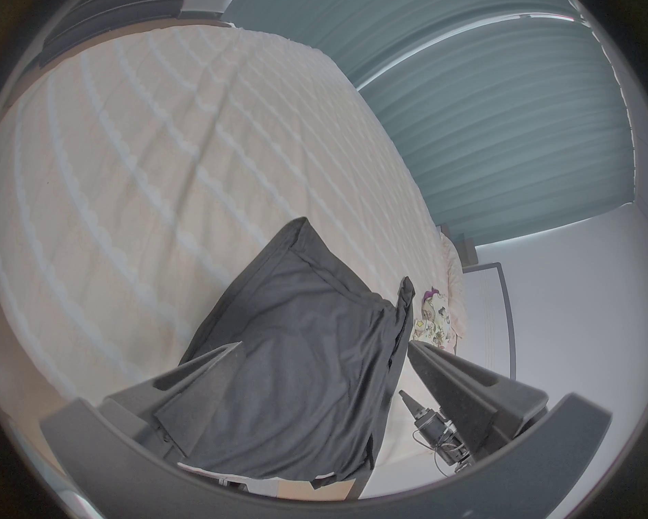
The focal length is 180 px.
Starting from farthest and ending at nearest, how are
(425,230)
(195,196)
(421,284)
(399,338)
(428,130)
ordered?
1. (428,130)
2. (425,230)
3. (421,284)
4. (399,338)
5. (195,196)

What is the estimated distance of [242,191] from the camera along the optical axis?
0.233 metres

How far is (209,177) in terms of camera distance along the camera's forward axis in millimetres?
199

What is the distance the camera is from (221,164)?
214mm

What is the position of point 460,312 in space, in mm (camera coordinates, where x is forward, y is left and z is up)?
(964, -899, -350)

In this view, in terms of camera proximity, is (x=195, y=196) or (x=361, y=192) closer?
(x=195, y=196)

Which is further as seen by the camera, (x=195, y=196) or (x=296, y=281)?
(x=296, y=281)

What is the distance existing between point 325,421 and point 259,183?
16.22 inches

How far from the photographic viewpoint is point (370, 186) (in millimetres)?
528

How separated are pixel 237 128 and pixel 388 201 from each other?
1.734 feet

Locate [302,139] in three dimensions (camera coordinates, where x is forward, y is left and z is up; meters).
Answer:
(0.348, 0.049, 0.268)

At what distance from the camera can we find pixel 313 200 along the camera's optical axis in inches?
13.16

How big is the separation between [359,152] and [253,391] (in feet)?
2.183

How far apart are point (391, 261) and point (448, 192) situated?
131.1 centimetres

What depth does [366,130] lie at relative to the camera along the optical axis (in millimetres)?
658

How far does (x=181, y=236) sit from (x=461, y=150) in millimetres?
1675

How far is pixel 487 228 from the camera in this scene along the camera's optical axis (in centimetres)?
134.9

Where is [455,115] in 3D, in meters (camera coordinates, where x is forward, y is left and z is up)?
(0.846, -0.926, 1.019)

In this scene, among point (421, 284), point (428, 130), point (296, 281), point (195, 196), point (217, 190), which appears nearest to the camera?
point (195, 196)

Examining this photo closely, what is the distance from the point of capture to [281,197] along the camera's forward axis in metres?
0.280

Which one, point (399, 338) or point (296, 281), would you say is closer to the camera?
point (296, 281)

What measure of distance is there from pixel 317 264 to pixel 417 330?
47.6 centimetres

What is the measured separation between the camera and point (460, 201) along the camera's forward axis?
4.244ft
